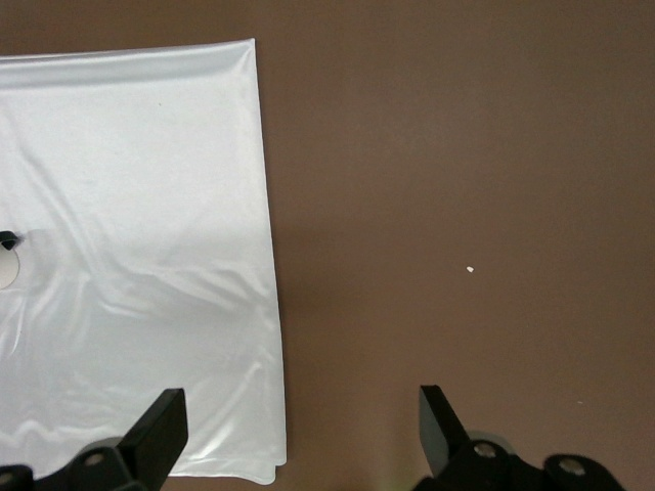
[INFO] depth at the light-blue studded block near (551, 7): No light-blue studded block in this image
[INFO] Distance (the spot at pixel (544, 197), the spot at pixel (403, 72)): 278 mm
[INFO] spatial distance the spot at pixel (435, 147) to the cloth near (133, 205): 465 mm
